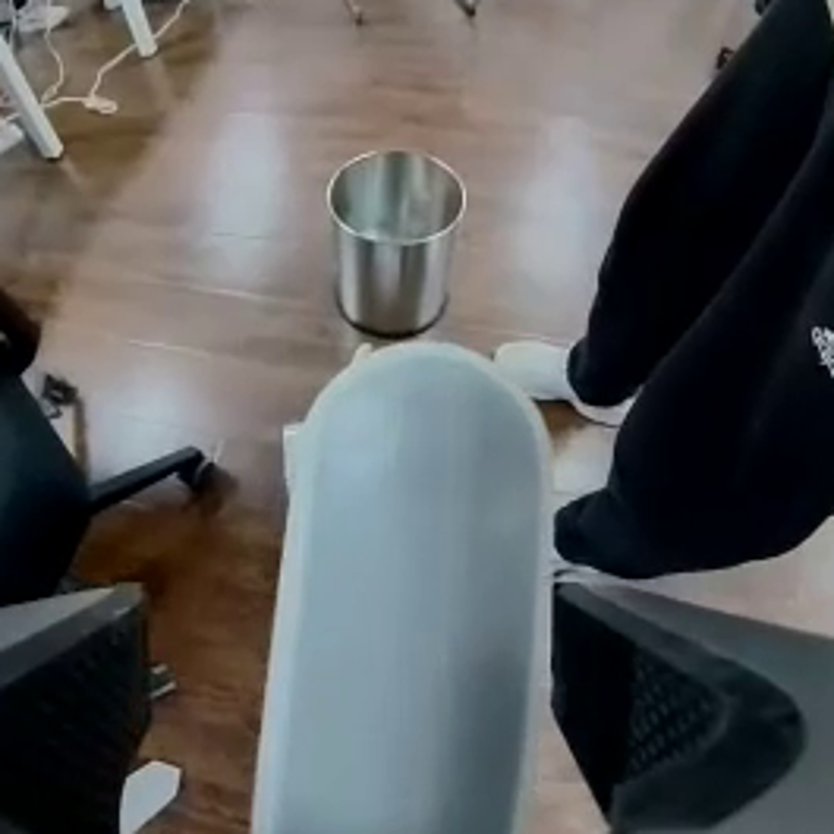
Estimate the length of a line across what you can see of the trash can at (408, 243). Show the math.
Physical size ~ 19.4 cm
Endpoints: (335, 243), (451, 243)
Apparent size = 451 - 335 = 116 px
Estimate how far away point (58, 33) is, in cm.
187.2
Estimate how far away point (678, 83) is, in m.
1.43
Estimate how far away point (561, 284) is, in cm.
102.3
